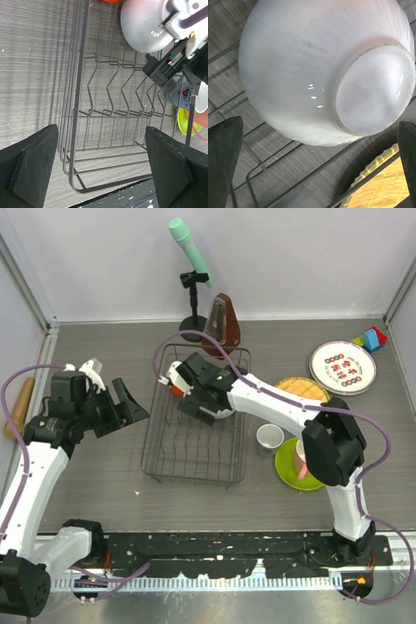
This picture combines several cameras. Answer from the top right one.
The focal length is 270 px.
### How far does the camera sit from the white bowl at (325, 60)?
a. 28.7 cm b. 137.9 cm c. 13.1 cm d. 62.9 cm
c. 13.1 cm

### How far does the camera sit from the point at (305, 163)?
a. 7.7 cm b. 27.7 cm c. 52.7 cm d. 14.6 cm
b. 27.7 cm

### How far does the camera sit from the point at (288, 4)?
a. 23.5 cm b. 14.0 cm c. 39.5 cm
b. 14.0 cm

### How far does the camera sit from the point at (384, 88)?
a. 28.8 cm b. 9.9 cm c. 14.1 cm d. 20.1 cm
c. 14.1 cm

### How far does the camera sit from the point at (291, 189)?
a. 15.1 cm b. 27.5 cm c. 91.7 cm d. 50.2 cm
b. 27.5 cm

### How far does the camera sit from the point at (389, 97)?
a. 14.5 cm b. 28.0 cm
a. 14.5 cm

